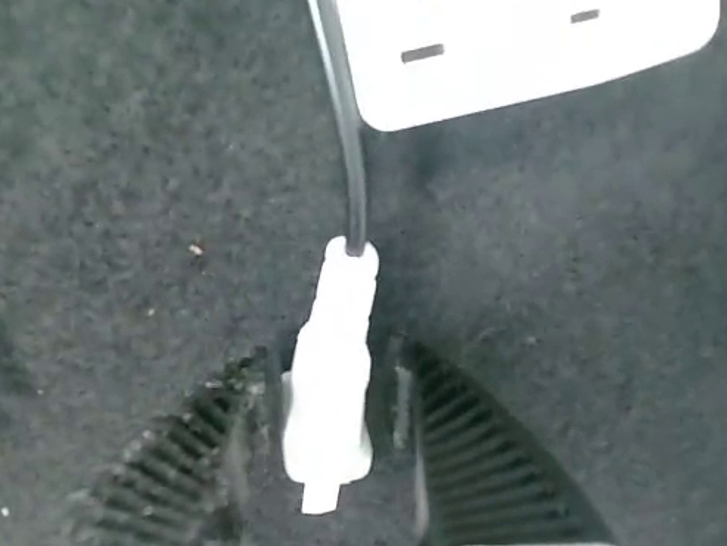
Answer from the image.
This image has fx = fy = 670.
Find the distance between the small white plastic plug at pixel 329,405 and the camera. Give it in cm.
Answer:
Estimated at 11.7 cm.
Which of point 413,498 or point 311,226 is the shorter distance from the camera?
Answer:
Pretty sure it's point 311,226.
What depth would a depth sensor at the camera report for point 93,409 (cm)?
Answer:
Estimated at 12.8 cm.
What's the as-the-crow-flies distance from the small white plastic plug at pixel 329,405 to point 413,498 (cm)?
Answer:
They're about 3.7 cm apart.
